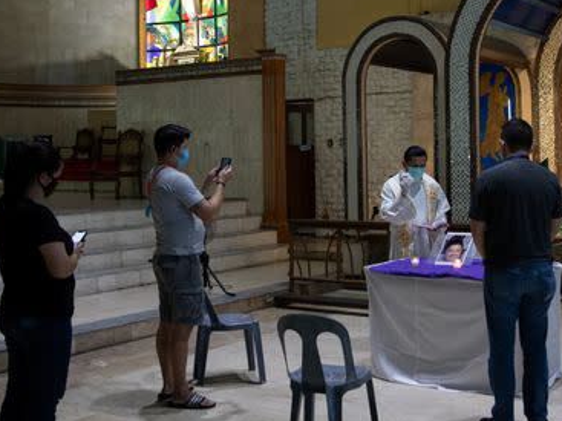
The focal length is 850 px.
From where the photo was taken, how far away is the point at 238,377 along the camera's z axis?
6.35 m

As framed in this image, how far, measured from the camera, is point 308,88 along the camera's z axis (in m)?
12.6

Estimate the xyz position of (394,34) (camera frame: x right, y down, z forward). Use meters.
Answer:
(1.44, -2.24, 10.56)

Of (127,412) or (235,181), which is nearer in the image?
(127,412)

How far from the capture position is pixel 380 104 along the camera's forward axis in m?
12.2

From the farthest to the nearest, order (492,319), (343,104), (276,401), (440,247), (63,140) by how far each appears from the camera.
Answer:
(63,140), (343,104), (440,247), (276,401), (492,319)

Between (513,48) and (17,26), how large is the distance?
9.78 meters

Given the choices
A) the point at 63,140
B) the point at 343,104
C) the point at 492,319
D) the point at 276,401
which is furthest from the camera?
the point at 63,140

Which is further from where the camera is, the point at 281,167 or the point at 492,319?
the point at 281,167

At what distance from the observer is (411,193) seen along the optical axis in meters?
7.66

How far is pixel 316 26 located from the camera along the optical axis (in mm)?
12455

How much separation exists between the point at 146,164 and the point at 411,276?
8472 mm

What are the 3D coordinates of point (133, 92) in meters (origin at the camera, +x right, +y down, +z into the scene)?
(-2.36, -1.91, 13.67)

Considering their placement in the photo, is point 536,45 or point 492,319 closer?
point 492,319

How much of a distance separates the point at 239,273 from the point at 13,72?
830 centimetres

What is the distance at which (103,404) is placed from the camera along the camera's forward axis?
5727 mm

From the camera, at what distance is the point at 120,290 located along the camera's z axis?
9190 millimetres

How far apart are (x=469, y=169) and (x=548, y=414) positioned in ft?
16.0

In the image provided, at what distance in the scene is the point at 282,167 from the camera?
12.0 metres

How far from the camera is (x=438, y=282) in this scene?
588cm

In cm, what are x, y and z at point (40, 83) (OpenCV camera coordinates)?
(-467, -249, 1659)

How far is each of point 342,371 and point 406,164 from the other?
3037 millimetres

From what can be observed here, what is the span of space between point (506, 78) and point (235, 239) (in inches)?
183
